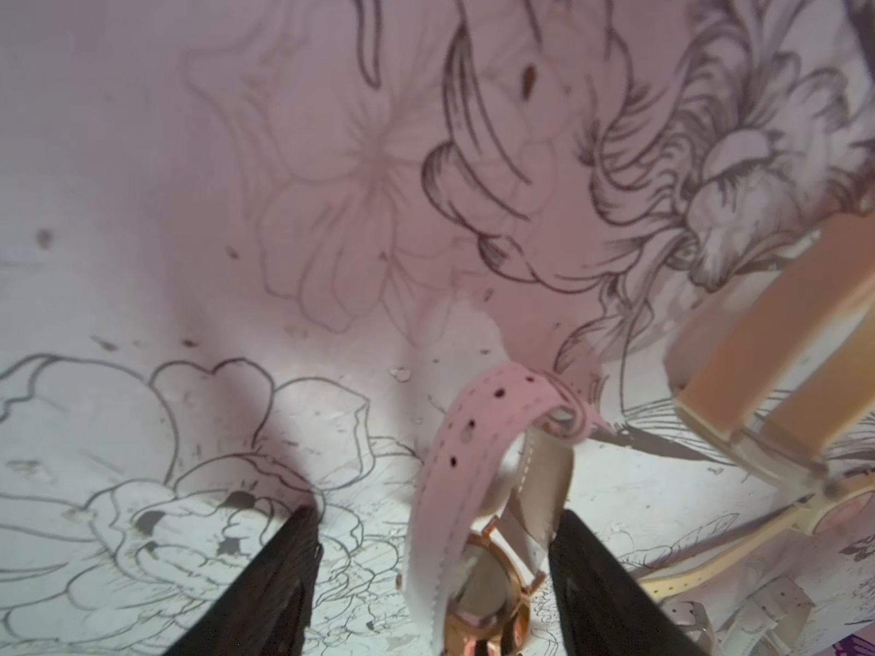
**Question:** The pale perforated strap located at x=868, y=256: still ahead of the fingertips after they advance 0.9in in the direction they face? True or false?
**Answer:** false

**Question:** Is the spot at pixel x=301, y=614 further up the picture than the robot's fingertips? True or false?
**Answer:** False.

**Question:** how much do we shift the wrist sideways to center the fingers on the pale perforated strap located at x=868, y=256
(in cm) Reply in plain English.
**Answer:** The lateral move that lines the hand up with the pale perforated strap located at x=868, y=256 is 8.6cm to the right.

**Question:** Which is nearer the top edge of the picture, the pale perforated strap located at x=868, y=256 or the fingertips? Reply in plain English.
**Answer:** The pale perforated strap located at x=868, y=256 is closer to the top edge than the fingertips.

